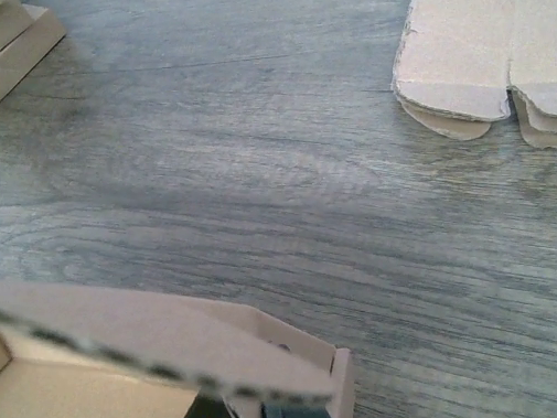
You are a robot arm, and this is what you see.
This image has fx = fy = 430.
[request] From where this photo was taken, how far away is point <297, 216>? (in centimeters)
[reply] 24.0cm.
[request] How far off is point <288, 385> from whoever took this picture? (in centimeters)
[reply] I'd estimate 7.3cm.
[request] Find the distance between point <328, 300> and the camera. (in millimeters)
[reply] Roughly 209mm.
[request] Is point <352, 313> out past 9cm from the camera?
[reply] Yes
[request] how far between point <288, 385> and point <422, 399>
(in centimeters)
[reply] About 12.7cm apart.
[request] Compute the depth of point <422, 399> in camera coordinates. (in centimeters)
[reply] Point <422, 399> sits about 17.6cm away.
